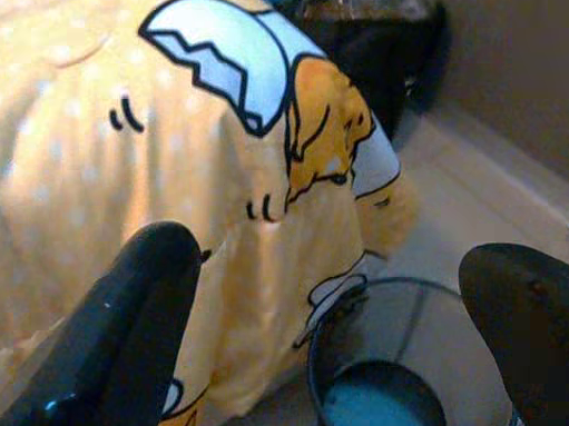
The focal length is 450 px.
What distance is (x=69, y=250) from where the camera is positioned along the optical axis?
0.992 ft

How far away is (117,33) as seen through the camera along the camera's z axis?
32.8 cm

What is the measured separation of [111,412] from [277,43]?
356mm

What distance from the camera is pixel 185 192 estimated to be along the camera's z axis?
320 mm

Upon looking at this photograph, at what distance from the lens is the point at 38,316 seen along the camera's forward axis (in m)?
0.314

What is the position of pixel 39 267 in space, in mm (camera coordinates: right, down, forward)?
(-158, 36, 299)

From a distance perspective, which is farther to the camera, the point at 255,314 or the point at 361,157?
the point at 361,157

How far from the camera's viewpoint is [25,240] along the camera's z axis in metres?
0.290

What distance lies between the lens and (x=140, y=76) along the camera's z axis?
317 millimetres

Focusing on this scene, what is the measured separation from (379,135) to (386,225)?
14.3 centimetres

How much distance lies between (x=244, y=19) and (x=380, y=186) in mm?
262

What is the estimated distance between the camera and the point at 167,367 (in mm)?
84

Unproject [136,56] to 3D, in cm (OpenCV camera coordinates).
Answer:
(-10.3, -10.9, 32.2)

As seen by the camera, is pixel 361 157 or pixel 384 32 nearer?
pixel 361 157

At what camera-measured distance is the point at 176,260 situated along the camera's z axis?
89 mm

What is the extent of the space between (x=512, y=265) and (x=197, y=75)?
0.943 feet

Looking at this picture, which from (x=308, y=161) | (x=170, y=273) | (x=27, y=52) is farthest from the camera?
(x=308, y=161)

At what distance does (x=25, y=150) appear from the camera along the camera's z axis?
287mm

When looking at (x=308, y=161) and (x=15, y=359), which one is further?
(x=308, y=161)

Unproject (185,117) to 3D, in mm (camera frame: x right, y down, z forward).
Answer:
(-68, -66, 319)

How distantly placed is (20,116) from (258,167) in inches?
6.37

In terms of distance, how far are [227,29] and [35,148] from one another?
0.537 feet

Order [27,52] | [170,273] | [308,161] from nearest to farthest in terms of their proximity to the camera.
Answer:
[170,273]
[27,52]
[308,161]
